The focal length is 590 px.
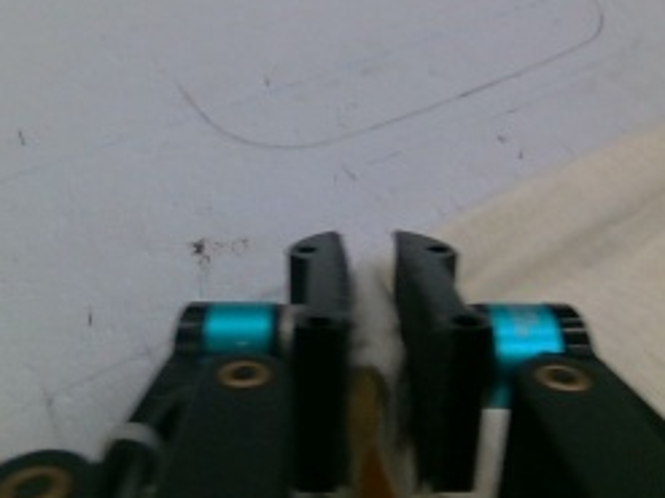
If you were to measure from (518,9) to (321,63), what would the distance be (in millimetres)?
75

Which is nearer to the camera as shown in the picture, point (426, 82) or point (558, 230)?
point (558, 230)

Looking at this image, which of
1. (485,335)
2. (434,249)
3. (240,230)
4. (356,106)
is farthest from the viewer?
(356,106)

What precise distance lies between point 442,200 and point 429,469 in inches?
3.10

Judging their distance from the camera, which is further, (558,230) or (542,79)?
(542,79)

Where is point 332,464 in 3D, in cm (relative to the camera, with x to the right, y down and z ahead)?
(0.0, 3.0, 8.0)

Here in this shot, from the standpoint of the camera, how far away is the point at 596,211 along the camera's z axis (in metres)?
0.149

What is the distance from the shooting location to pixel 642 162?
0.527 feet

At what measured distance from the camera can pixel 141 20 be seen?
17.7 cm

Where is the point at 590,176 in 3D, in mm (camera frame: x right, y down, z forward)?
(68, -19, 156)

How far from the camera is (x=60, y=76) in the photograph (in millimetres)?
159

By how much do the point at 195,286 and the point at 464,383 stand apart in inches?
2.64

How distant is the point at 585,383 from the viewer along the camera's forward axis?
69 millimetres

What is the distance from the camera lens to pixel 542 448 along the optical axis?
62mm

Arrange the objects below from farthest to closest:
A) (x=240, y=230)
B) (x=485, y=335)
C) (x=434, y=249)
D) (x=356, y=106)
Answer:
(x=356, y=106), (x=240, y=230), (x=434, y=249), (x=485, y=335)

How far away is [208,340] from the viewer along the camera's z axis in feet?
0.266

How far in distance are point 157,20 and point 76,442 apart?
0.423 ft

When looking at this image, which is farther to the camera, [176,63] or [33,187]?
[176,63]

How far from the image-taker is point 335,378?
0.254ft

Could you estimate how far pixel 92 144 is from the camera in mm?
145

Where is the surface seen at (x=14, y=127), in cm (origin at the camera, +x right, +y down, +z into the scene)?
(-8.1, -3.1, 14.6)

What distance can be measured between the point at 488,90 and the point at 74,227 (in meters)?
0.120

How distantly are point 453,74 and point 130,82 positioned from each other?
93mm
